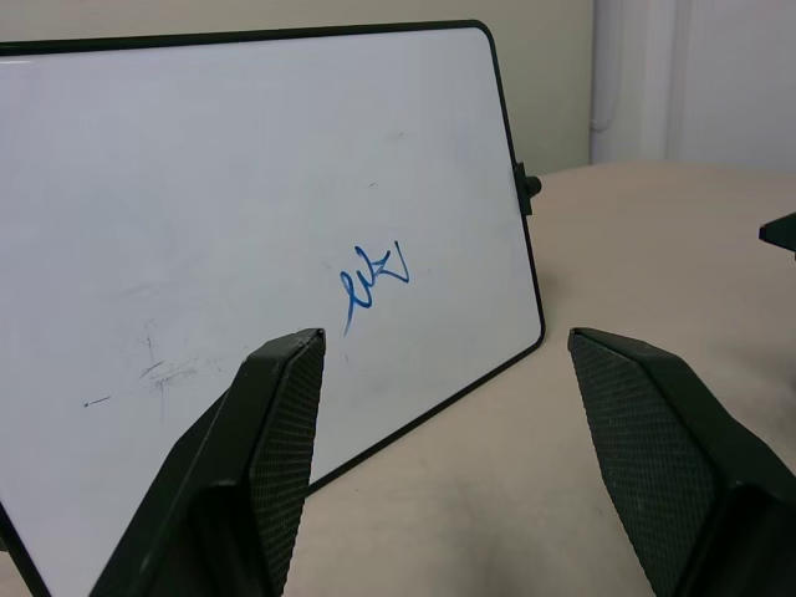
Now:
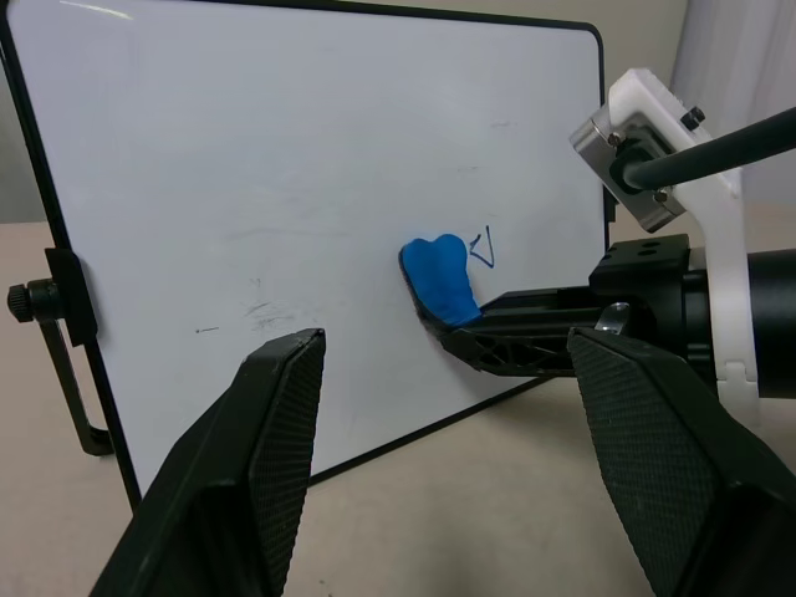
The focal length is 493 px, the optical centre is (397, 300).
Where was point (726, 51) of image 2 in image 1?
[633, 31]
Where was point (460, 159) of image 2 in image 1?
[359, 175]
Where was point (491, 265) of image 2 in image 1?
[406, 280]
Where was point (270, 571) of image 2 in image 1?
on the gripper
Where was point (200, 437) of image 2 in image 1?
on the gripper
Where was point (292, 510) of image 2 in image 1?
on the gripper
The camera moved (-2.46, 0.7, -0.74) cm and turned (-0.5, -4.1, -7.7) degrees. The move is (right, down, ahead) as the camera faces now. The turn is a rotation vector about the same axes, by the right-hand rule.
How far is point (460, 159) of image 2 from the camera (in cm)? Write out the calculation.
Same point in image 1: (359, 175)
Lens distortion: small
With the camera's turn undone = (359, 175) rotated by (0.5, 4.1, 7.7) degrees = (412, 169)
Parallax in x = 412 − 460 = -48 px
Pixels from centre = 412 − 397 = 15 px
Depth = (focal length × move right − pixels from centre × move ahead) / parallax = (493 × (-2.46) − 15 × (-0.74)) / (-48) = (-1212.78 − (-11.1)) / (-48) = -1201.68 / (-48) = 25.0 cm
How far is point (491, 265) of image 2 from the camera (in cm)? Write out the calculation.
Same point in image 1: (406, 280)
Lens distortion: small
With the camera's turn undone = (406, 280) rotated by (0.5, 4.1, 7.7) degrees = (444, 279)
Parallax in x = 444 − 491 = -47 px
Pixels from centre = 444 − 397 = 47 px
Depth = (focal length × move right − pixels from centre × move ahead) / parallax = (493 × (-2.46) − 47 × (-0.74)) / (-47) = (-1212.78 − (-34.78)) / (-47) = -1178 / (-47) = 25.1 cm
